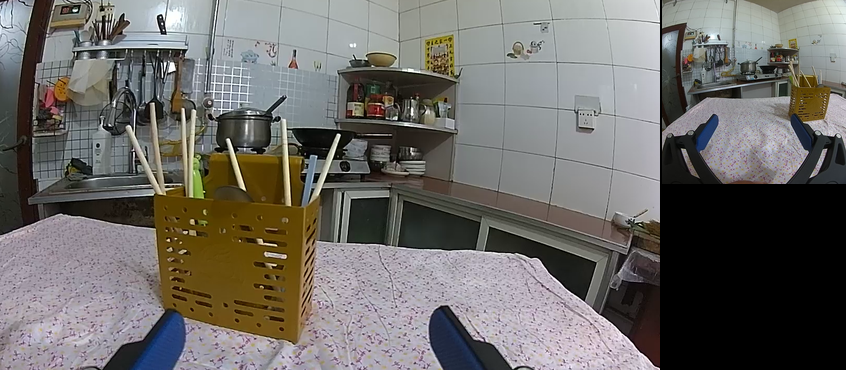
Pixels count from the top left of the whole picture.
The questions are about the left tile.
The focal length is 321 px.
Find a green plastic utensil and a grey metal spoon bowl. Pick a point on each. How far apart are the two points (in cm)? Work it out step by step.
Green plastic utensil: at (198, 182), depth: about 34.4 cm
Grey metal spoon bowl: at (232, 193), depth: about 26.6 cm
Gap across the image: about 6.2 cm
Depth gap = 34.4 - 26.6 = 7.8 cm
Total distance = sqrt(gap across the image^2 + depth gap^2) = sqrt(6.2^2 + 7.8^2) = 10.0 cm
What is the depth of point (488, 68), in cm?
146.3
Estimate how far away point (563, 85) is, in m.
1.083
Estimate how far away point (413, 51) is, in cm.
192.4
